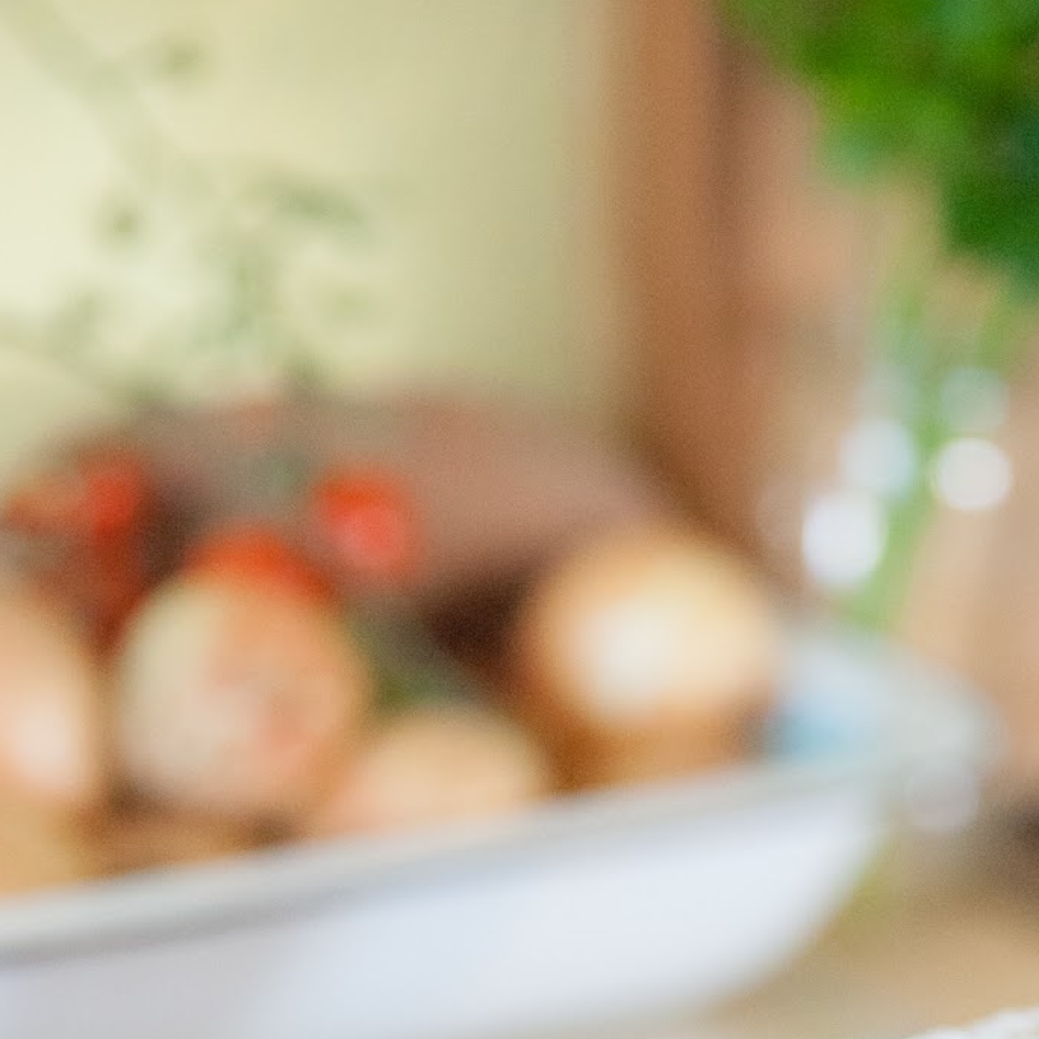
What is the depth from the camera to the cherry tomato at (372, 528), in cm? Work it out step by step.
Edges: (368, 469), (368, 588)
Real size across the view ≈ 3.5 cm
Size in pixels = 588 - 469 = 119 px
Focal length ≈ 5560 px
Distance from the camera = focal length × real size / size in pixels = 5560 × 3.5 / 119 = 163.5 cm
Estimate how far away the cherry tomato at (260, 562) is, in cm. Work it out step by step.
Edges: (185, 556), (336, 591)
Real size across the view ≈ 4.5 cm
Size in pixels = √((336 - 185)² + (591 - 556)²) = 155 px
Distance from the camera = focal length × real size / size in pixels = 5560 × 4.5 / 155 = 161.4 cm
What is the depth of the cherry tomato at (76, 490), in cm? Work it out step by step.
Edges: (0, 509), (155, 509)
Real size across the view ≈ 4.7 cm
Size in pixels = 155 - 0 = 155 px
Distance from the camera = focal length × real size / size in pixels = 5560 × 4.7 / 155 = 168.6 cm
